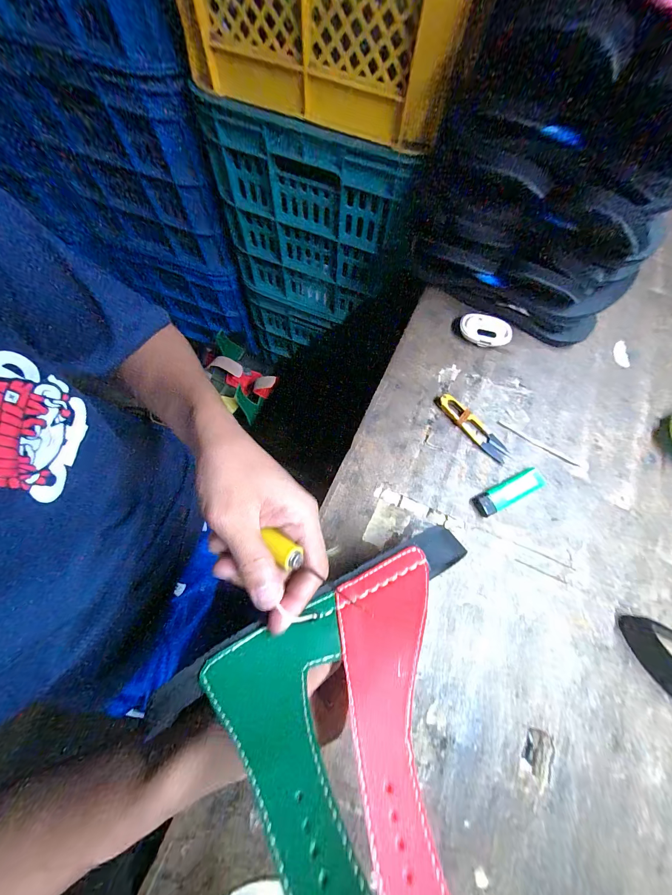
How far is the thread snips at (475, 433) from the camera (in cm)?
35.4
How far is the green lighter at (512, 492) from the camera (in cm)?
33.2
